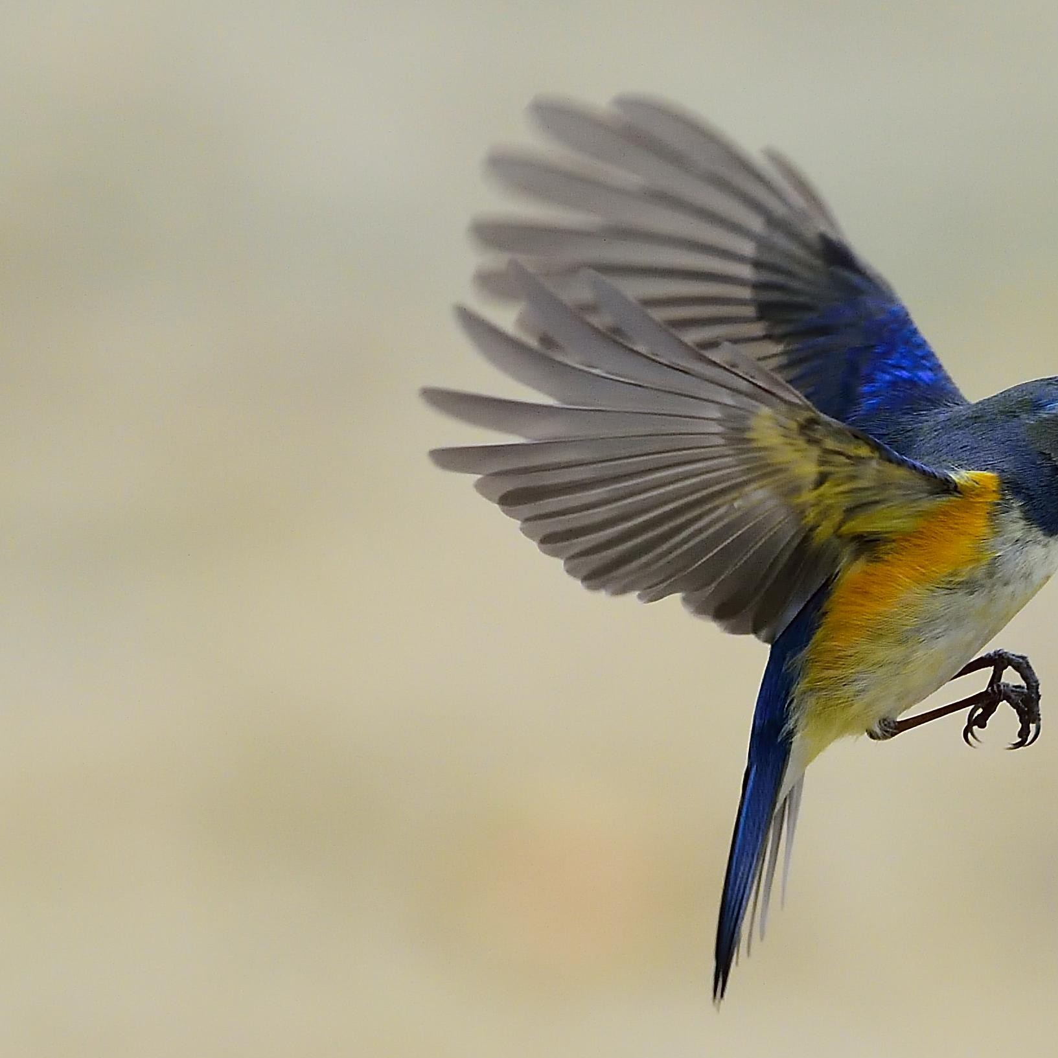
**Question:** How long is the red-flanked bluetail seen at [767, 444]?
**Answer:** 0.126 metres

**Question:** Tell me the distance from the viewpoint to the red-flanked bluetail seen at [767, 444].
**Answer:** 0.489 metres

